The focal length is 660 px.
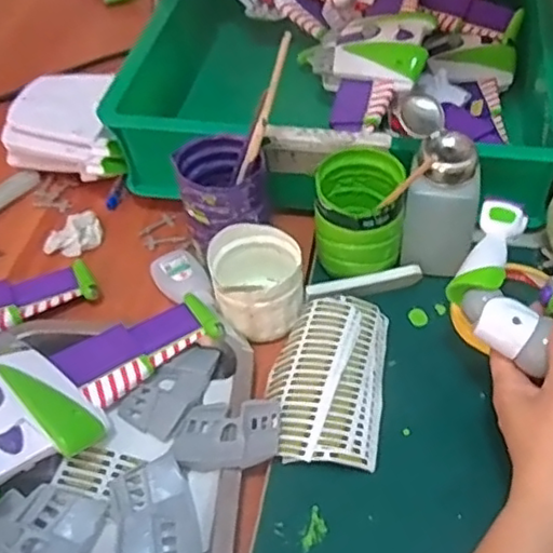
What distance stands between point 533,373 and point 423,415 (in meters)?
0.083

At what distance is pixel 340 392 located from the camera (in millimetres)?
420

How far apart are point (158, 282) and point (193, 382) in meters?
0.097

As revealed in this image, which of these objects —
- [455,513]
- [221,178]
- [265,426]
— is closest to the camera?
[455,513]

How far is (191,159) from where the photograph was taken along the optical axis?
50.1cm

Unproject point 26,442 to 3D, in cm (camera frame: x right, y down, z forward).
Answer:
(-14.3, 9.8, 40.5)

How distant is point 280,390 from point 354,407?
51mm

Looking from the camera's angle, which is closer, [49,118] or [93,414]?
[93,414]

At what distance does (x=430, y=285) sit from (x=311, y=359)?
12.2cm

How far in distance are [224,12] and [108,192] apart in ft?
0.804

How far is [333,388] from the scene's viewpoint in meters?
0.420

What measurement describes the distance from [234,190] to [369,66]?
21.1 cm

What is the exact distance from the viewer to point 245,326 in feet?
1.561

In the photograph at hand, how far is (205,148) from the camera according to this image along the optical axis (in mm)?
505

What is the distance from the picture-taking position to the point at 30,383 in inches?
16.77

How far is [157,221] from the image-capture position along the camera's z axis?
589 millimetres

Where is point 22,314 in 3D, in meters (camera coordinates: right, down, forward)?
(-0.178, 0.029, 0.503)

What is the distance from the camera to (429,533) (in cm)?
36.8

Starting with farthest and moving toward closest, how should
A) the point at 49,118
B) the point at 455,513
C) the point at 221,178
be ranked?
the point at 49,118 → the point at 221,178 → the point at 455,513

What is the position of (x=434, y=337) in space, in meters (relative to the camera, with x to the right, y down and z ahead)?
(0.115, 0.045, 0.468)

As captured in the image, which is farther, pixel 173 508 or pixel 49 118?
pixel 49 118

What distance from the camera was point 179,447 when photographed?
428 mm
